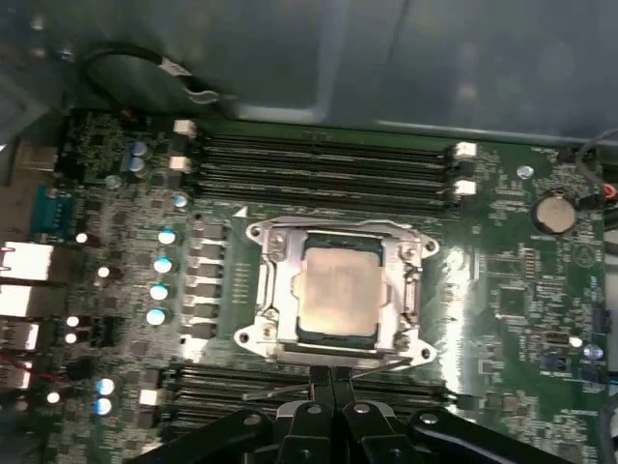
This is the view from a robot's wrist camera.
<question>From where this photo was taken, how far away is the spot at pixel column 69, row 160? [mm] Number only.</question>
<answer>198</answer>
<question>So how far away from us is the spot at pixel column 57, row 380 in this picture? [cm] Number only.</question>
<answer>17.5</answer>
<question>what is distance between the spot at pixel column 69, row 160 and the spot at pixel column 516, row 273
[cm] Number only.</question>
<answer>24.3</answer>
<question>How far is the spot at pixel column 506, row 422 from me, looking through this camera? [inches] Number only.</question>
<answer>7.6</answer>
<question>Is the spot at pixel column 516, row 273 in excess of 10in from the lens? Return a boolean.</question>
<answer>False</answer>
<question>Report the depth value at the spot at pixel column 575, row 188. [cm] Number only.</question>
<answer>21.1</answer>
